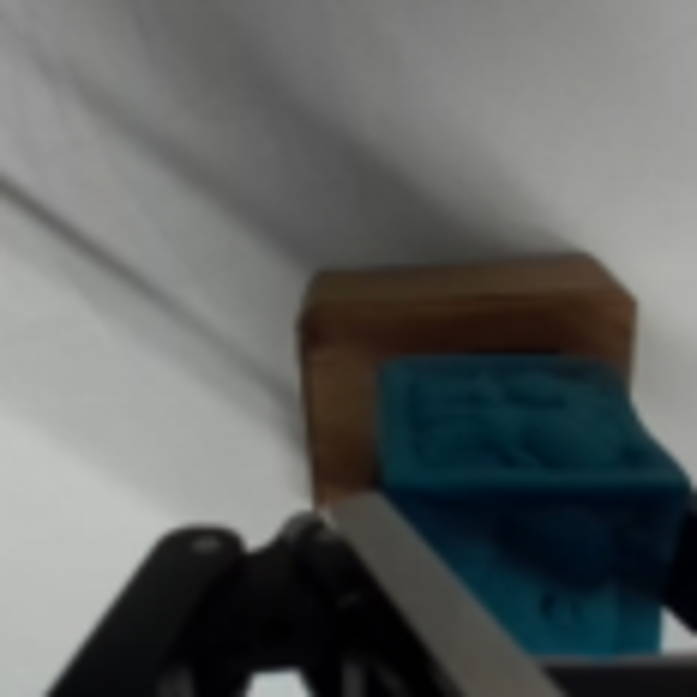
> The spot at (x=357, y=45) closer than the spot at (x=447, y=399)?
no
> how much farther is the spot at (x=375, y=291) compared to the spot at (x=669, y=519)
3.0 inches
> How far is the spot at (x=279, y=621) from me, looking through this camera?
4.3 inches
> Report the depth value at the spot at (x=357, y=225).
8.6 inches
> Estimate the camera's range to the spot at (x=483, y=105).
8.0 inches
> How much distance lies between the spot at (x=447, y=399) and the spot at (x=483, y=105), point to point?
3.8 inches
